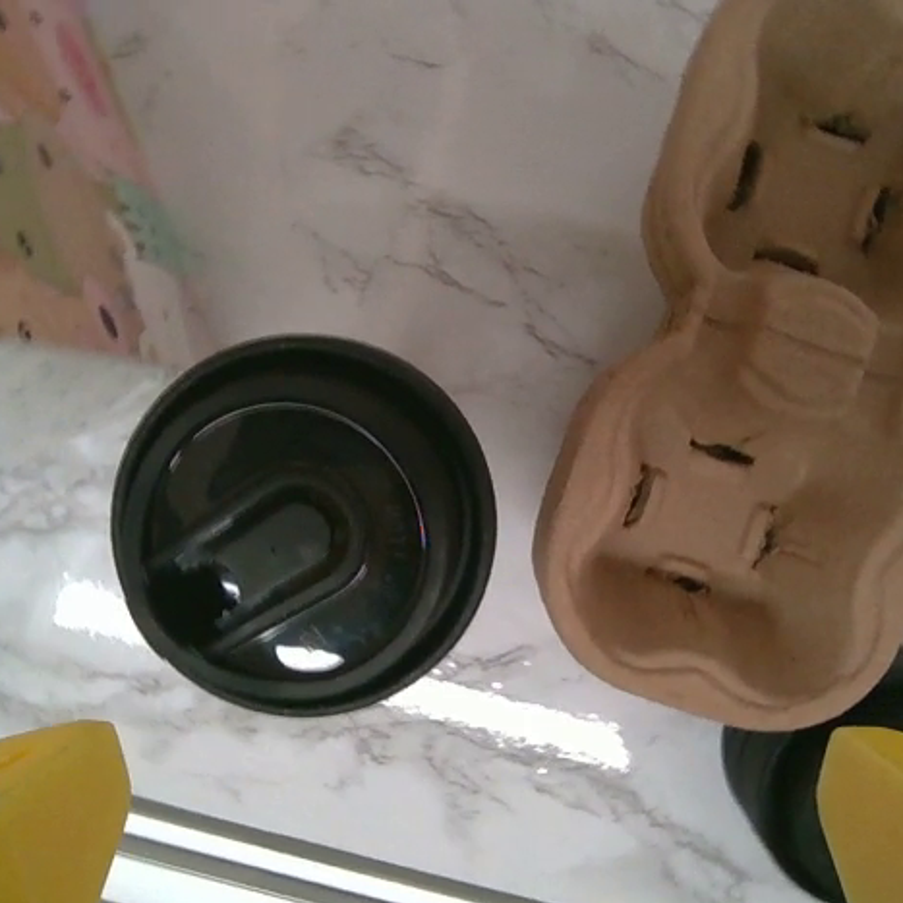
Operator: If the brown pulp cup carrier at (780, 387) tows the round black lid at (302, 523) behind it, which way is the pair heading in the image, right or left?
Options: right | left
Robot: right
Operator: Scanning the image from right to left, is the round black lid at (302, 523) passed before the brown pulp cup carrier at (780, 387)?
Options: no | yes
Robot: no
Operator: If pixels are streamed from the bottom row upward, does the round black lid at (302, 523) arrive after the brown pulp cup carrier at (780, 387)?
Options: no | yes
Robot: no
